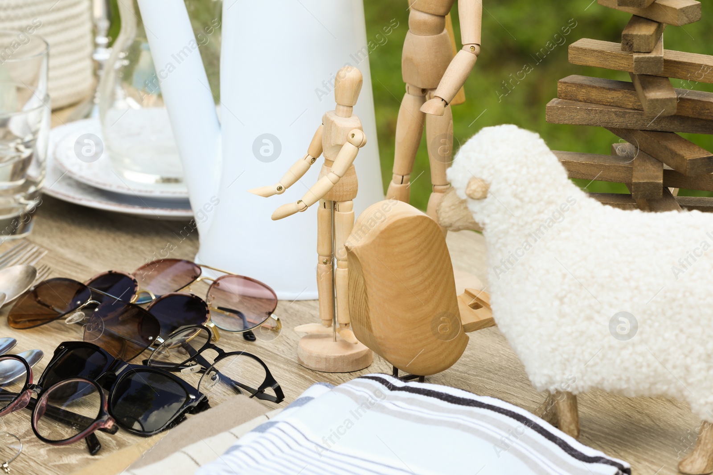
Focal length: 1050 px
Prompt: I wonder if the brown tinted sunglasses @ (180, 275) is further away from the camera than the wooden bird figurine @ (408, 290). Yes or no?
Response: Yes

Prompt: what depth is the aviator sunglasses @ (106, 314) at
(Unit: inches)
Response: Somewhere near 28 inches.

Prompt: how far away is the white plate @ (102, 196) from the camera in this shot
(Unit: inches)
Response: Somewhere near 35 inches.

Prompt: Tell me how far into the scene point (696, 318) sits, measured from the camera. (Unit: inches)
Response: Close to 23 inches.

Prompt: At what distance from the camera does the small wooden mannequin @ (338, 205) appear, in inches?
Response: Estimated at 27 inches.

Prompt: What's the depth to point (454, 328), in inches?
Response: It's about 25 inches away.

